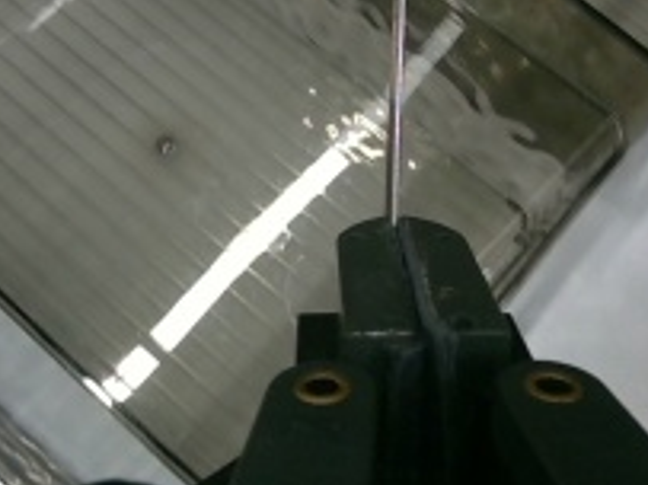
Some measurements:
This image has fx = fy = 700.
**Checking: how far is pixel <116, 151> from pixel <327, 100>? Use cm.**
8.6 centimeters

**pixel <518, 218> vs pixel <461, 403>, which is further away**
Pixel <518, 218>

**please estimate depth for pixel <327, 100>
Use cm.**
28.2 centimeters

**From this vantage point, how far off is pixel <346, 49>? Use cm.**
28.9 centimeters

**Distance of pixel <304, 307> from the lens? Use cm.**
25.4 centimeters

